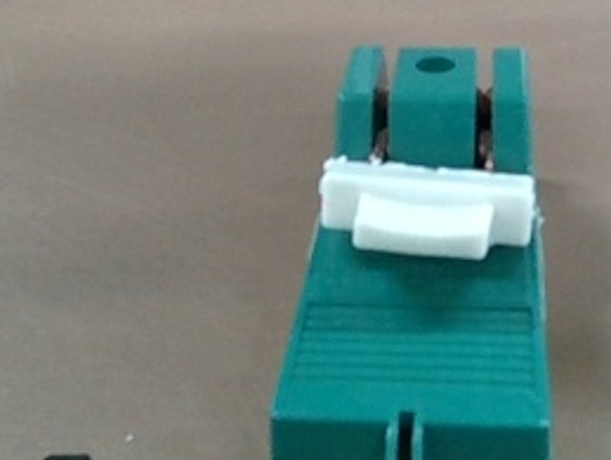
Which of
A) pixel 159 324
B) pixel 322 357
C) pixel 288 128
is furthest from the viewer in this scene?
pixel 288 128

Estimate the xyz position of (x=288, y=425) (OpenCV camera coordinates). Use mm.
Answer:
(-2, 30, 144)

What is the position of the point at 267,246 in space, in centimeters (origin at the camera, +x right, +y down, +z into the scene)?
(-0.9, 0.4, 23.3)

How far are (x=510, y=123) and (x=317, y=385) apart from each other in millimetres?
73

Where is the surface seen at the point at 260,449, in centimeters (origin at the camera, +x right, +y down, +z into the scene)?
(-0.8, 4.1, 17.8)

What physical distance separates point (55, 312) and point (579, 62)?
0.192m

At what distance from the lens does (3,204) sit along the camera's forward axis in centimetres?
26.2

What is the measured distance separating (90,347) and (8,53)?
0.184 meters

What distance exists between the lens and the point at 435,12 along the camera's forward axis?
1.168 ft

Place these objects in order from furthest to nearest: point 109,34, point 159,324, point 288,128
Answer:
point 109,34 > point 288,128 > point 159,324

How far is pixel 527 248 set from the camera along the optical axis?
0.556ft

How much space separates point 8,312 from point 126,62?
0.461 feet

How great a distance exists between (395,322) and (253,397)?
0.044m

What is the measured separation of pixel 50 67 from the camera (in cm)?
34.0

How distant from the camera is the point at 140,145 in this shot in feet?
0.929

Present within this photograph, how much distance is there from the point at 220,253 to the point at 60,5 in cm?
20.5

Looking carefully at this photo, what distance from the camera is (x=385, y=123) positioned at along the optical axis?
0.663 ft

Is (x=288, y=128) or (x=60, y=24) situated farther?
(x=60, y=24)

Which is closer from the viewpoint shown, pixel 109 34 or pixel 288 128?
pixel 288 128

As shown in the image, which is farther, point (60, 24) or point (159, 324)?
point (60, 24)

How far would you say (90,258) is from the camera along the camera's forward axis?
0.236 meters

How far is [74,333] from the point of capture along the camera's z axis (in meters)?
0.212

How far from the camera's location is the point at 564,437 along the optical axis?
17.1 centimetres
